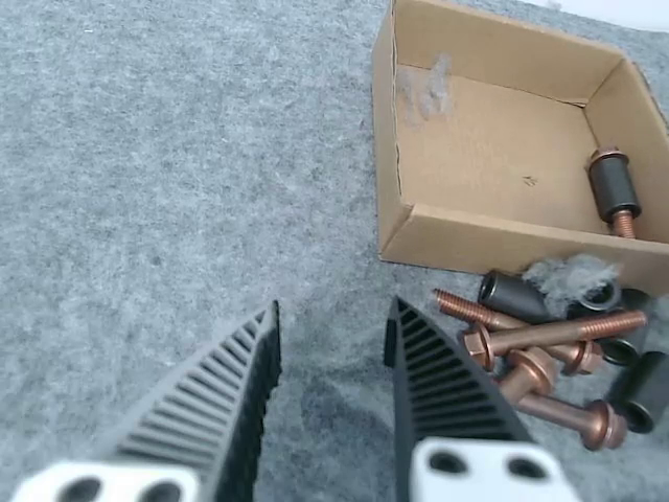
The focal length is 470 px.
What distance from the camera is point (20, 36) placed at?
0.830 feet

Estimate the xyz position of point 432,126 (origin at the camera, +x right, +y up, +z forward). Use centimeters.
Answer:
(5.7, 7.3, 27.2)

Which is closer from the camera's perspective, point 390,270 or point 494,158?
point 390,270

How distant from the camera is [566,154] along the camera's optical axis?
28.8cm

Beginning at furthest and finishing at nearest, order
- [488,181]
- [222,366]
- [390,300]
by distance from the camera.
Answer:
[488,181], [390,300], [222,366]

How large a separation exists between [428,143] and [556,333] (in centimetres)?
12.4

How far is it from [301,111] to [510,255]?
0.447ft

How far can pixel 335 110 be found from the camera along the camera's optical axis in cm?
26.7

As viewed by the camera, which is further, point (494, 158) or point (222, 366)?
point (494, 158)

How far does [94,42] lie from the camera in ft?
0.86

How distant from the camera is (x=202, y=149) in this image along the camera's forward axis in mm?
232

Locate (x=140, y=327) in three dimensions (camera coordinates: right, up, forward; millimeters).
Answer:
(-71, -28, 175)

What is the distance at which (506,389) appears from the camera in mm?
175

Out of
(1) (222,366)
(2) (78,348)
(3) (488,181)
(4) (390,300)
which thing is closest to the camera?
(1) (222,366)

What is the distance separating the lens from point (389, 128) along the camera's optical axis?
226 millimetres

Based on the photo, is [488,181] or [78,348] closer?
[78,348]

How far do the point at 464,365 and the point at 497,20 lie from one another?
0.24 meters

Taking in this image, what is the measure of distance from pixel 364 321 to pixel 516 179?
0.439ft

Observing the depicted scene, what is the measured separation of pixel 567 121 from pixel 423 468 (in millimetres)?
292

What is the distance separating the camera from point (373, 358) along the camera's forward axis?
0.610 ft

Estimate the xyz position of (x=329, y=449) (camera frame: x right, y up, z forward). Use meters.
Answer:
(-0.001, -0.068, 0.164)

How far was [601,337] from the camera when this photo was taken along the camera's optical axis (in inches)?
7.81

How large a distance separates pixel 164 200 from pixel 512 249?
0.15 meters
